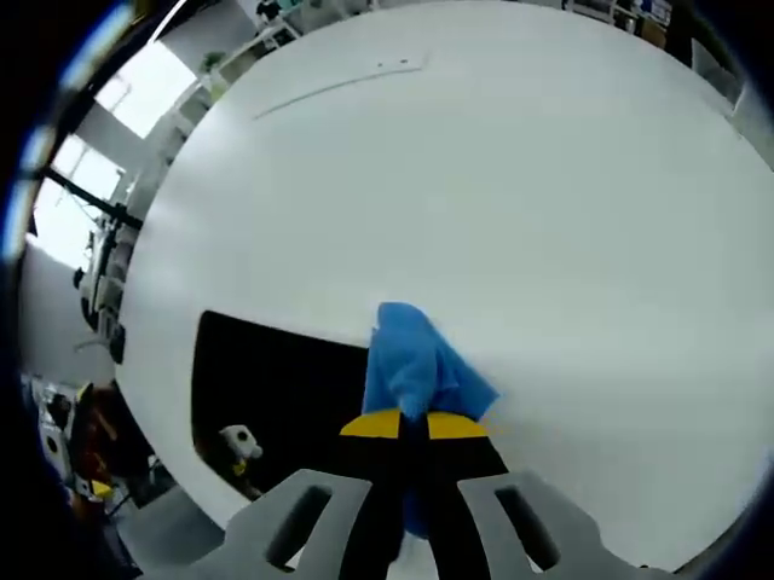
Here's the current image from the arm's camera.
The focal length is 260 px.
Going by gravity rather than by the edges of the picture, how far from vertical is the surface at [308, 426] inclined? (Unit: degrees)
90
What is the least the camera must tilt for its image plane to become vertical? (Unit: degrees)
66
